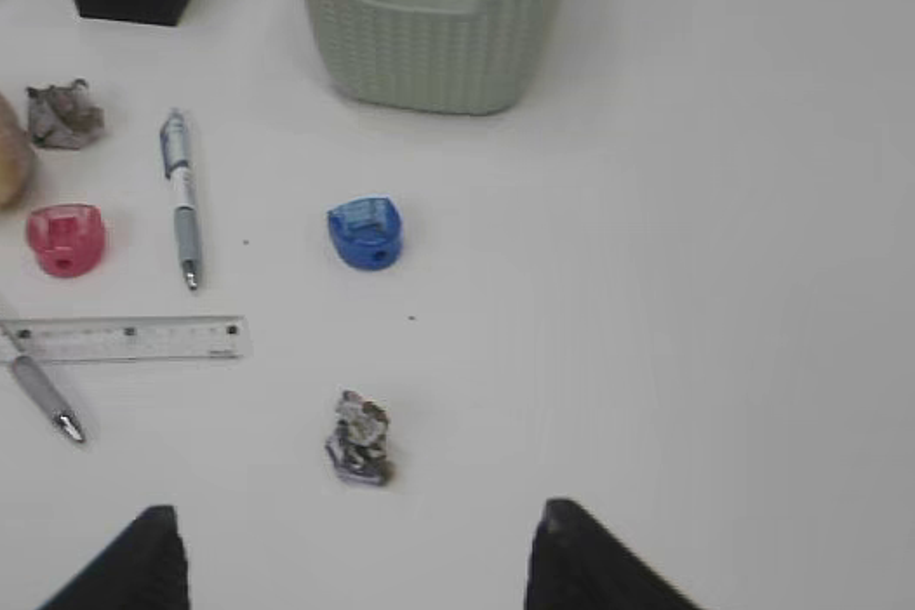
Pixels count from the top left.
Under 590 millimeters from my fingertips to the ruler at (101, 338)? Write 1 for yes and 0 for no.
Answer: 1
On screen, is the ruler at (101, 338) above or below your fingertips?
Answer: In the image, the ruler at (101, 338) is above the fingertips.
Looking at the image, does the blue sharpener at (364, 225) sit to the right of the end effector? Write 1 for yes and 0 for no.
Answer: 1
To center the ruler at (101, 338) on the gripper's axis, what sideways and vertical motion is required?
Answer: The in-plane displacement from the gripper axis to the ruler at (101, 338) amounts to 119 millimeters to the left and 97 millimeters down.
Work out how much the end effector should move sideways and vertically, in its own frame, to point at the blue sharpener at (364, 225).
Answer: You'd move 12 millimeters to the right and 52 millimeters down.
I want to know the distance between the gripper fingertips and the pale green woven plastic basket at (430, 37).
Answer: 405 millimeters.
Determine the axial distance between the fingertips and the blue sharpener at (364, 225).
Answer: 330 millimeters along the approach axis.
